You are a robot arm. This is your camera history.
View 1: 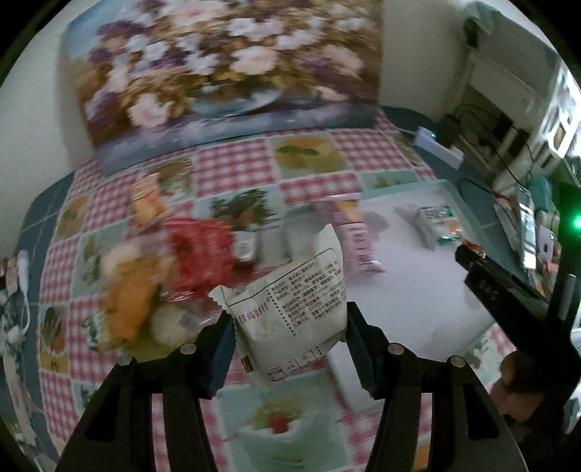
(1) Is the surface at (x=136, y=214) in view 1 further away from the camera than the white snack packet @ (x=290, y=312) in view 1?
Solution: yes
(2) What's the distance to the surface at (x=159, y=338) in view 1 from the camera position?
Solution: 193 millimeters
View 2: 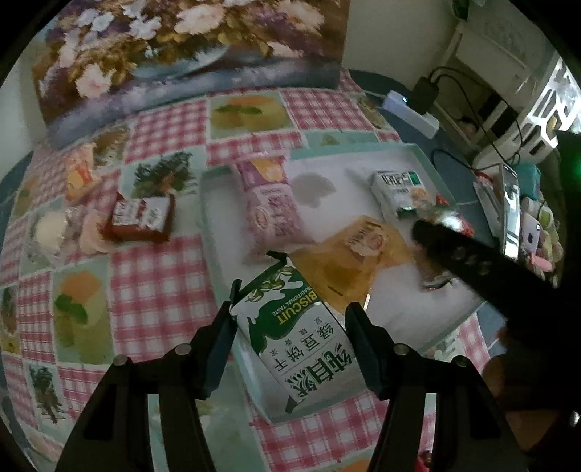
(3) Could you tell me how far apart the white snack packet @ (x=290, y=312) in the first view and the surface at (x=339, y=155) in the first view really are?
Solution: 324 millimeters
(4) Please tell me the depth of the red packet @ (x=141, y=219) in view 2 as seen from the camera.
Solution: 180 millimeters
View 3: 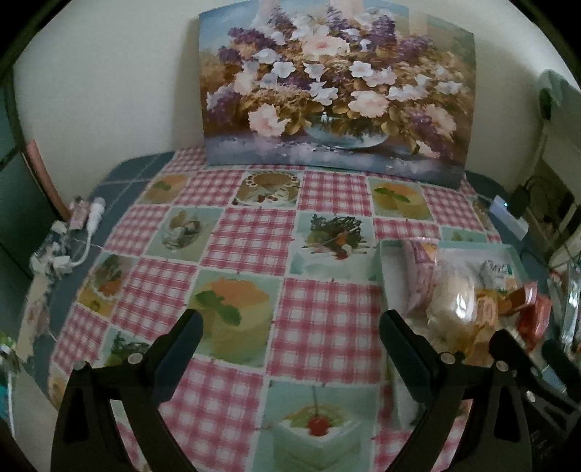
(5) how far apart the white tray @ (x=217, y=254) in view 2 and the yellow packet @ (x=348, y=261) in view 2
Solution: 118 millimeters
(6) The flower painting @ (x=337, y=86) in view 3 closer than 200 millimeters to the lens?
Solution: no
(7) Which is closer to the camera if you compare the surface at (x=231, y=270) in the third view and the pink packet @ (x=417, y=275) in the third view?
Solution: the pink packet @ (x=417, y=275) in the third view
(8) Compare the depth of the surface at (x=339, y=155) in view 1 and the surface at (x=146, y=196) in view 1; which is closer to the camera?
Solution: the surface at (x=146, y=196) in view 1
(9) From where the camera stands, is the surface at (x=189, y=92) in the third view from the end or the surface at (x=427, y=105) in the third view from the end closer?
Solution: the surface at (x=189, y=92) in the third view from the end
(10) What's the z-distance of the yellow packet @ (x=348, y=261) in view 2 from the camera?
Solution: 156 millimeters
